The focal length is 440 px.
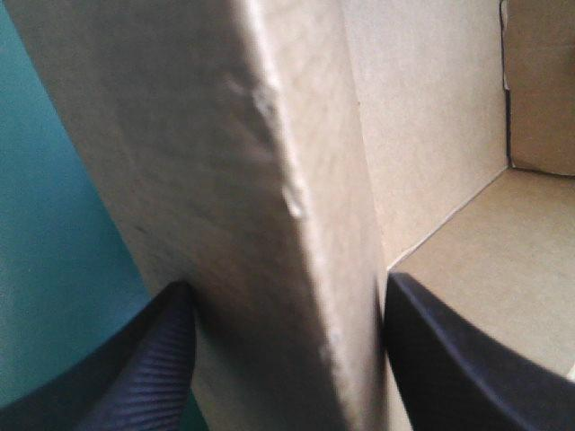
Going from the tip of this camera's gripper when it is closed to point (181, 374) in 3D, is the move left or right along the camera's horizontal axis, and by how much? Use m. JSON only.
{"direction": "left", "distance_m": 0.025}

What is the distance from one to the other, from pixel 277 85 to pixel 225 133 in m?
0.013

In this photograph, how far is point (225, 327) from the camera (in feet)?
0.380

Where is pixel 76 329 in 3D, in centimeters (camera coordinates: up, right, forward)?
(-8.3, -12.7, 27.4)

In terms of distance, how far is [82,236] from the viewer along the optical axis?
10.92 inches

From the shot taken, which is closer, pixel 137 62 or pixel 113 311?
pixel 137 62

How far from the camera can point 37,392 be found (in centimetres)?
7.1

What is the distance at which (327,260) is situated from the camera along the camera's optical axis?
8.4 cm

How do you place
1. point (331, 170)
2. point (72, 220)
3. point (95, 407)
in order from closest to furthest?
point (95, 407) → point (331, 170) → point (72, 220)

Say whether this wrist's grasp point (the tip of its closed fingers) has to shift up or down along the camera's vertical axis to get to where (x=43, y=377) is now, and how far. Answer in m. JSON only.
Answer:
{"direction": "down", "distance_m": 0.078}

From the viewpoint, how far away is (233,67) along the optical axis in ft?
0.223

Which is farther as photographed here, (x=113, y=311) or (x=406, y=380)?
(x=113, y=311)

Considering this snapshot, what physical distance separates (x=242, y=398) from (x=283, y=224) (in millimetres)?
80

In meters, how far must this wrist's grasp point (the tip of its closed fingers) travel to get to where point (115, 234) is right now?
0.198

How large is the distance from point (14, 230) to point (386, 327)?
0.783 feet

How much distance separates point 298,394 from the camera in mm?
104

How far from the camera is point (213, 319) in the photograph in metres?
0.119

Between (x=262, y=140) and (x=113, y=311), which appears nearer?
(x=262, y=140)

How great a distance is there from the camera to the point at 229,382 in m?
0.134

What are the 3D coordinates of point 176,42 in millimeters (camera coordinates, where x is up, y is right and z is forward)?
(25, -18, 74)

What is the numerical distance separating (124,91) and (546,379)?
0.093 m

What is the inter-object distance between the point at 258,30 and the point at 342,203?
0.043 m

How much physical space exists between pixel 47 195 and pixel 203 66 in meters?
0.239

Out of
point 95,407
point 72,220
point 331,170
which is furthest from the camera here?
point 72,220

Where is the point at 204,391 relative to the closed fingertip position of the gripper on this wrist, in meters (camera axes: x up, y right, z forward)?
(-0.039, -0.030, 0.040)

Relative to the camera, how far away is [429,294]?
10.2cm

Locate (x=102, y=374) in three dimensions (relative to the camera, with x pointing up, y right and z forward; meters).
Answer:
(-0.030, -0.030, 0.075)
